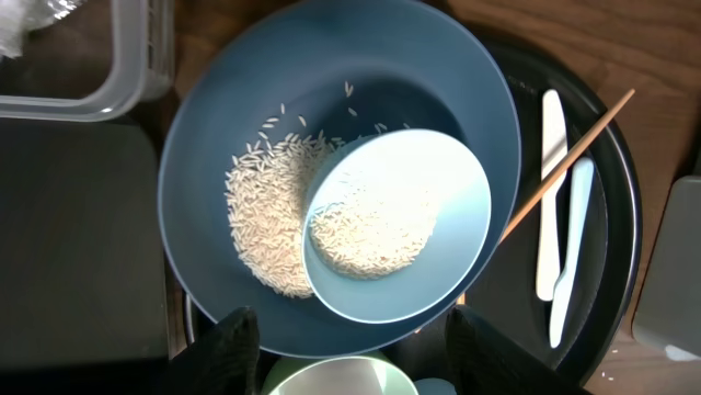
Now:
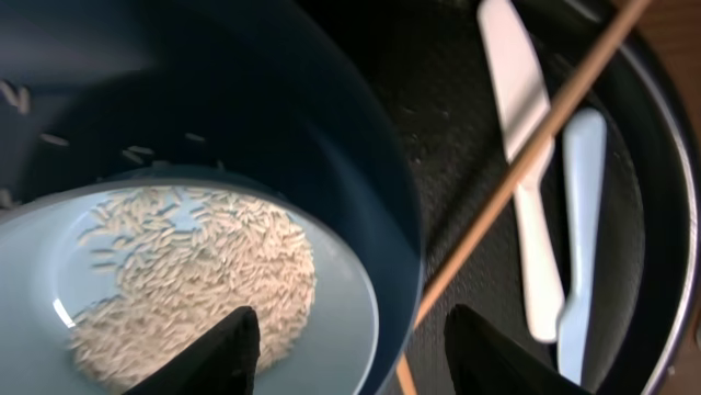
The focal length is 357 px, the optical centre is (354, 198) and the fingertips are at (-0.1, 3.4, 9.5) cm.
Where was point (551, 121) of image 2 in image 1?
[567, 160]
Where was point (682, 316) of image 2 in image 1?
[626, 294]
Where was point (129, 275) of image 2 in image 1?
[352, 192]
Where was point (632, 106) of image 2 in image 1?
[608, 162]
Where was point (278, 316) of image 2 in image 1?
[410, 239]
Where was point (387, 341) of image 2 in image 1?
[488, 243]
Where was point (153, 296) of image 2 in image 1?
[358, 207]
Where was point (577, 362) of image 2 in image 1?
[562, 320]
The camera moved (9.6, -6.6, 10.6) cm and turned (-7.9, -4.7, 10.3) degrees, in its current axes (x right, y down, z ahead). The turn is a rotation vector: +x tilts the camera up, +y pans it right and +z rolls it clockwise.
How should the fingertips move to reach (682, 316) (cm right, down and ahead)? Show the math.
In image 1: (626, 294)
Lens distortion: small
Without the rotation = (626, 294) rotated by (7.9, 4.7, -10.3) degrees = (679, 193)
Disparity in y = 193 - 316 = -123 px
Pixels from centre = 193 - 198 = -5 px
Depth = (focal length · move down - pixels from centre · move ahead) / disparity = (357 · (-6.6) - (-5) · 10.6) / (-123) = (-2356.2 - (-53)) / (-123) = -2303.2 / (-123) = 18.7 cm
Right of the camera ≈ 17.4 cm
Down from the camera ≈ 6.3 cm
Offset = (right, down, depth) - fingertips = (17.4, 6.3, 18.7) - (-0.1, 3.4, 9.5) = (17.5, 2.9, 9.2) cm
Between the fingers? no
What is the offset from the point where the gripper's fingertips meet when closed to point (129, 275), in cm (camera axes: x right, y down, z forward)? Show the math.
In image 1: (352, 192)
Lens distortion: small
Without the rotation = (352, 192) rotated by (7.9, 4.7, -10.3) degrees = (376, 140)
Disparity in x = 376 - 129 = 247 px
Pixels from centre = 376 - 354 = 22 px
Depth = (focal length · move right - pixels from centre · move ahead) / disparity = (357 · 9.6 - 22 · 10.6) / 247 = (3427.2 - 233.2) / 247 = 3194 / 247 = 12.9 cm
Right of the camera = (x - centre x) · depth / focal length = (129 - 354) · 12.9 / 357 = -8.1 cm
Down from the camera = (y - centre y) · depth / focal length = (275 - 198) · 12.9 / 357 = 2.8 cm
Offset = (right, down, depth) - fingertips = (-8.1, 2.8, 12.9) - (-0.1, 3.4, 9.5) = (-8.0, -0.6, 3.4) cm
Between the fingers? no
